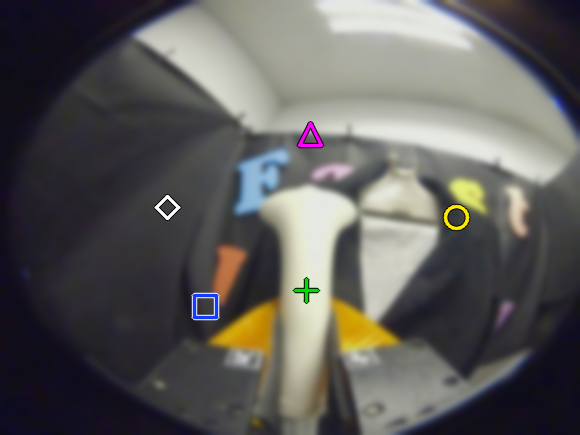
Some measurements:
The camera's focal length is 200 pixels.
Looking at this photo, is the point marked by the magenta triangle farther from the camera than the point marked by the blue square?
yes
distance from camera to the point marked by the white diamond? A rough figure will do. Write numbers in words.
twenty-six inches
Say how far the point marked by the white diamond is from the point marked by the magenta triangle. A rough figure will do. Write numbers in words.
thirty-three inches
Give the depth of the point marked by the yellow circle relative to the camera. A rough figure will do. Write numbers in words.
eight inches
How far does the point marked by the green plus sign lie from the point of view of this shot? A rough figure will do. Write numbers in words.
four inches
